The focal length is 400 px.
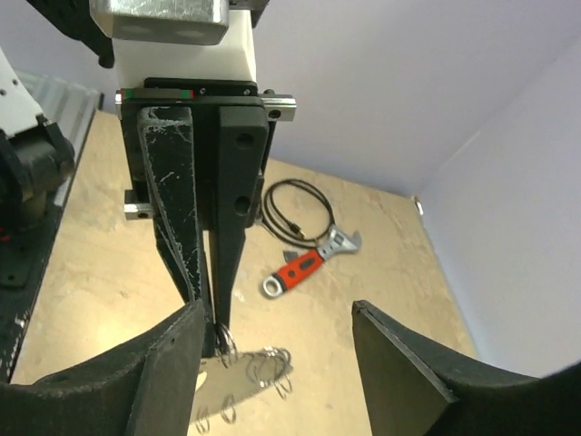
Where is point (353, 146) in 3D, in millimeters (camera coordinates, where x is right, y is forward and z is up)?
(135, 854, 153)

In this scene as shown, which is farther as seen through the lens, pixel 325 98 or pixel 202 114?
pixel 325 98

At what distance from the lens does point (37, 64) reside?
645 millimetres

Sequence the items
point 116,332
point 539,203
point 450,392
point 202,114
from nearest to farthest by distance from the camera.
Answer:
point 450,392
point 202,114
point 116,332
point 539,203

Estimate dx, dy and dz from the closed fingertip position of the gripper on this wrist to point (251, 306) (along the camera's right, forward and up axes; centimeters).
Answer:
(-5.3, 41.9, -10.0)

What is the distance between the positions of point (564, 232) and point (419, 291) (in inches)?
10.28

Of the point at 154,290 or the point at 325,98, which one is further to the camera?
the point at 325,98

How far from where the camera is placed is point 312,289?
639 mm

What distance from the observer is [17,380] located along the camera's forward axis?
15.22 inches

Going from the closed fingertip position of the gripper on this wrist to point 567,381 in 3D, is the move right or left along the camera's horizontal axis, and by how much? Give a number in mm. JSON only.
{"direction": "right", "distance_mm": 33}

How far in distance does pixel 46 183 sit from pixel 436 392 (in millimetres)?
451

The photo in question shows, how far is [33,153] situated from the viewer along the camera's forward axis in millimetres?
392

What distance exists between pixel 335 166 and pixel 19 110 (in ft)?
2.05

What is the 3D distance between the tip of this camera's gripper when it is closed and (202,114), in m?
0.08

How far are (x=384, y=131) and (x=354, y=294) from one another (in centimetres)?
36.2

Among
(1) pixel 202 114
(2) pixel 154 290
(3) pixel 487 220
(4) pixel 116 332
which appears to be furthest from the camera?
(3) pixel 487 220

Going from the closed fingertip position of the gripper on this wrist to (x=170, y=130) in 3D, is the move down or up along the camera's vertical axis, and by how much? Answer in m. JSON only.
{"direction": "up", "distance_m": 0.064}

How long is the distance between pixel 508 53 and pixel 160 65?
77.0 cm

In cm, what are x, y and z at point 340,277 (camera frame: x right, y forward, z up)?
(8.7, 68.5, -10.3)

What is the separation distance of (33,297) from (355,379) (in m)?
0.43

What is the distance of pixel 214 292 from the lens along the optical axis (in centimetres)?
19.8

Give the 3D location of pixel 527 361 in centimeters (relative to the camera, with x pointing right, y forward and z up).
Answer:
(40.4, 66.8, -24.4)

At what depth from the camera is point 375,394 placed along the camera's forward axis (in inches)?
4.21

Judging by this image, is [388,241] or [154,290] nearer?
[154,290]

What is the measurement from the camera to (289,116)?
0.19 meters

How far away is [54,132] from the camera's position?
412 millimetres

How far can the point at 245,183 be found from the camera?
0.601 ft
